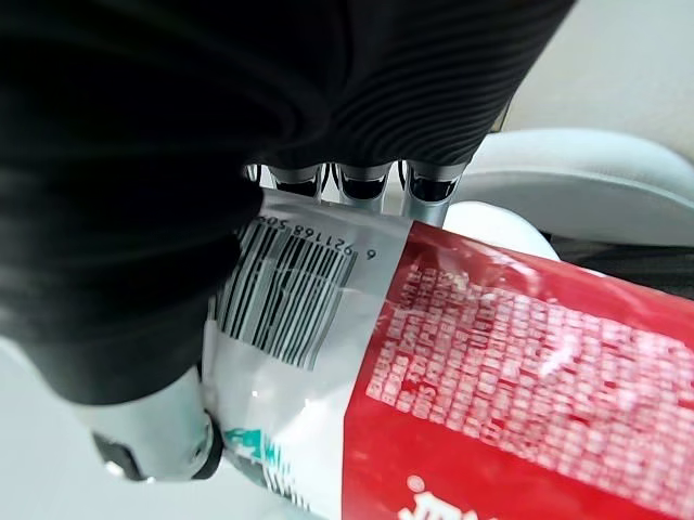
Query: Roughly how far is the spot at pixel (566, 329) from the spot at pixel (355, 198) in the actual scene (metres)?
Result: 0.075
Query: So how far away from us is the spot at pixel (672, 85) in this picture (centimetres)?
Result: 35.1
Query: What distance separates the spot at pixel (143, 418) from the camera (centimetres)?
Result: 6.5
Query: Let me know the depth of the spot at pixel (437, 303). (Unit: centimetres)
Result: 7.2
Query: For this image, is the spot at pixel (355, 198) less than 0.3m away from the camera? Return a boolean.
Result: true
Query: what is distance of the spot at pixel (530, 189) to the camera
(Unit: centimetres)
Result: 42.8
